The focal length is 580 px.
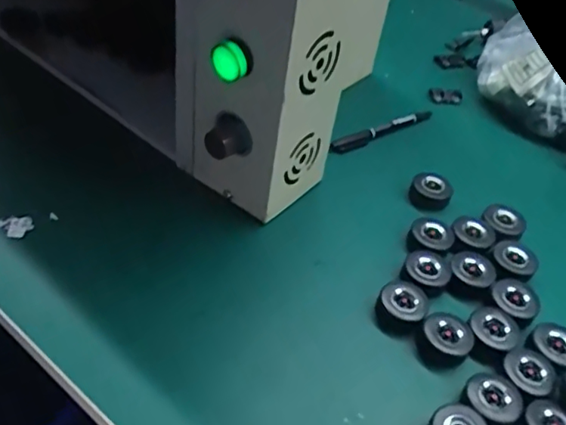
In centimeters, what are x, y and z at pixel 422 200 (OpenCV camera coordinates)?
(12.8, -1.1, 53.3)

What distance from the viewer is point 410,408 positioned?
0.388m

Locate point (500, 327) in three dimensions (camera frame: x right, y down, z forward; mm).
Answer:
(160, 84, 425)

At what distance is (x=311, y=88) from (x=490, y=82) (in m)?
0.317

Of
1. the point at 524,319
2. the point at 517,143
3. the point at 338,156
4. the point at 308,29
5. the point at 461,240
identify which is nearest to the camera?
the point at 308,29

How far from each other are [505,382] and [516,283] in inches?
3.66

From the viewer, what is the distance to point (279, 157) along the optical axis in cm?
45.0

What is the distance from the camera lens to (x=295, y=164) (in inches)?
18.81

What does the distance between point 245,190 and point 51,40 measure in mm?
320

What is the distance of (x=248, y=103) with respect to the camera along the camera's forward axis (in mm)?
426

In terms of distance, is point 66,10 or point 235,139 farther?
point 66,10

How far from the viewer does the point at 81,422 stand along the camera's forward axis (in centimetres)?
78.0

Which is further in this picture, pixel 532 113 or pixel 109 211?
pixel 109 211

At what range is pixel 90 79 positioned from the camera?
70.3cm

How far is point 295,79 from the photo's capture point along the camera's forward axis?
1.327ft

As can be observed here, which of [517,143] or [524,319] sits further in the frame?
[517,143]

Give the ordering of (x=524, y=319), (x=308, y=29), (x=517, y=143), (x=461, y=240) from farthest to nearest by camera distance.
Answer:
1. (x=517, y=143)
2. (x=461, y=240)
3. (x=524, y=319)
4. (x=308, y=29)

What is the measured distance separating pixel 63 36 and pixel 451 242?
467 mm

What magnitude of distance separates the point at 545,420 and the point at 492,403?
0.113ft

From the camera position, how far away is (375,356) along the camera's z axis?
42.2cm

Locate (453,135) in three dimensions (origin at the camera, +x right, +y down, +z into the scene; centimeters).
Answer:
(18.7, -8.4, 63.3)

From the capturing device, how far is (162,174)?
68.4 centimetres

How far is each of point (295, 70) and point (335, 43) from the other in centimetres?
5.0
